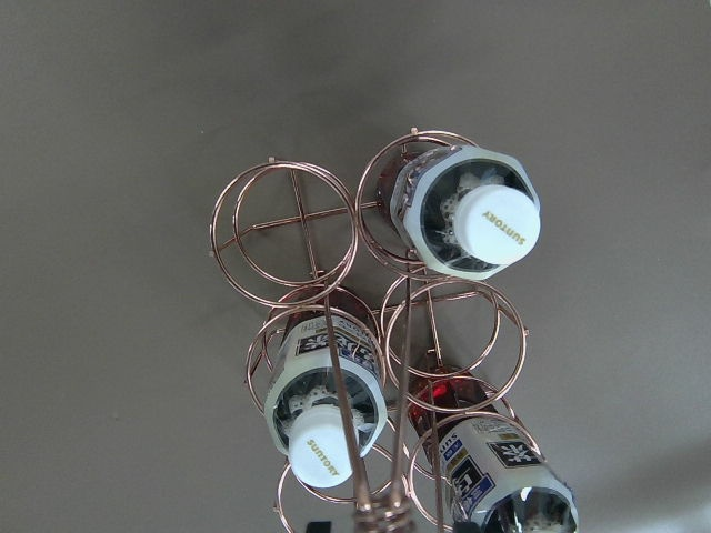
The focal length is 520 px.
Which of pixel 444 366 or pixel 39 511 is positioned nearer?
pixel 444 366

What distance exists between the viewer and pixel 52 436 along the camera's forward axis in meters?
0.45

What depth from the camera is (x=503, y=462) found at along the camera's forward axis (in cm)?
28.8

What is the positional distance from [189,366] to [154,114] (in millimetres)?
207

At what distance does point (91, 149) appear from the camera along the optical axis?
1.326 feet

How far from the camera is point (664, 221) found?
414mm

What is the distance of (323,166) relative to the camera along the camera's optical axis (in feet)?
1.33

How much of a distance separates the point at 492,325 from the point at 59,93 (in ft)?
1.28

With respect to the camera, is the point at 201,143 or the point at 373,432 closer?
the point at 373,432

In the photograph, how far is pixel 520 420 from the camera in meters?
0.44

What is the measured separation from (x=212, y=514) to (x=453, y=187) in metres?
0.38

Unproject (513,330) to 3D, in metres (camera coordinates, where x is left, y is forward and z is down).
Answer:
(-0.132, 0.433, 0.051)

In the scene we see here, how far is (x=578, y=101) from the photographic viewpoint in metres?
0.40

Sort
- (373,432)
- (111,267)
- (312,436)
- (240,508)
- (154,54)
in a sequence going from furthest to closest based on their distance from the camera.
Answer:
(240,508)
(111,267)
(154,54)
(373,432)
(312,436)

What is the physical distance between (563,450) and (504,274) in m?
0.17

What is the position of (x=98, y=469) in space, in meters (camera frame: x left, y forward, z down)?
(0.228, 0.457, 0.177)

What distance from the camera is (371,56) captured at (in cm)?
39.1

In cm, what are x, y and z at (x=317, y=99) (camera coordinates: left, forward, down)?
(3.0, 39.7, -13.1)

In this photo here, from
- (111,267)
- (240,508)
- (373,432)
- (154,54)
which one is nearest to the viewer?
(373,432)

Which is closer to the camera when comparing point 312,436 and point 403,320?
point 312,436

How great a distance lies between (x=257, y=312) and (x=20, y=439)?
242 mm

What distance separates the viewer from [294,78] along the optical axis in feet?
1.29

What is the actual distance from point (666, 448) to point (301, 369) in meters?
0.37
